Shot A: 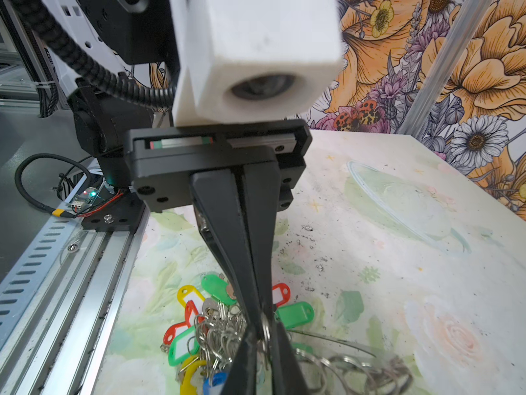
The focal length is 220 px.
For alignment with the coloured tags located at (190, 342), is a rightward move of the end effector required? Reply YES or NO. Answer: NO
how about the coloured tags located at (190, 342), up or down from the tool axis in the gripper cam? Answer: down
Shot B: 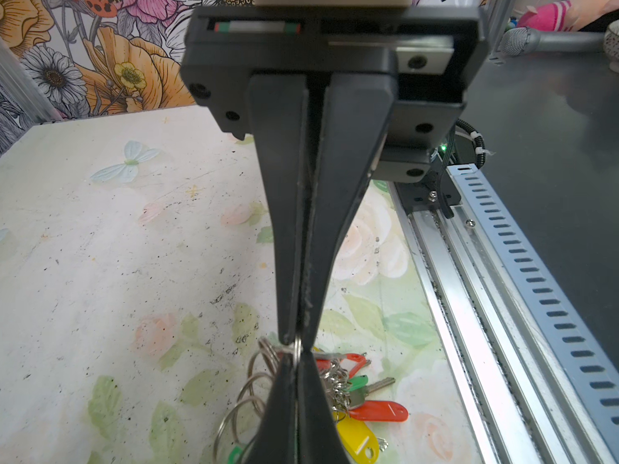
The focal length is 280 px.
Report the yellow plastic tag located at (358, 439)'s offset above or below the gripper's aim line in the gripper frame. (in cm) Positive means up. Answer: -15.8
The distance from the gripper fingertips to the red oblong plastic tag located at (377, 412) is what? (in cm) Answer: 17.7
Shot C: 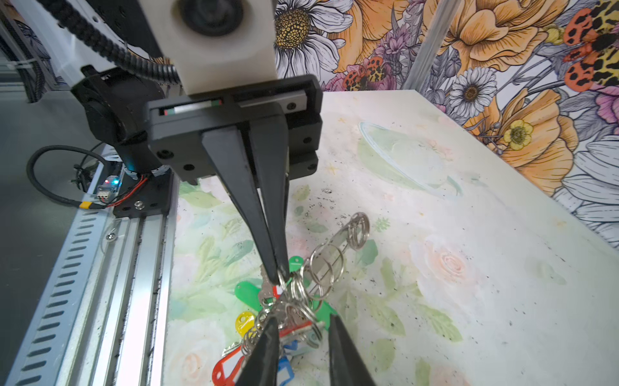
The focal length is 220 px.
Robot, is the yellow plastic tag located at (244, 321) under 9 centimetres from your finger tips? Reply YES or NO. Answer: NO
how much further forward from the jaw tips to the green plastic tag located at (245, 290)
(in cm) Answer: 13.0
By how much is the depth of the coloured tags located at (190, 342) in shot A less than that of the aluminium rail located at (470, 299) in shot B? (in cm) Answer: 8.0
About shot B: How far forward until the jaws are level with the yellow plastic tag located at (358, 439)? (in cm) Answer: 5.8
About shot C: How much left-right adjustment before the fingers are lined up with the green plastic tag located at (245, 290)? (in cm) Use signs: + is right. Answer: -6.7
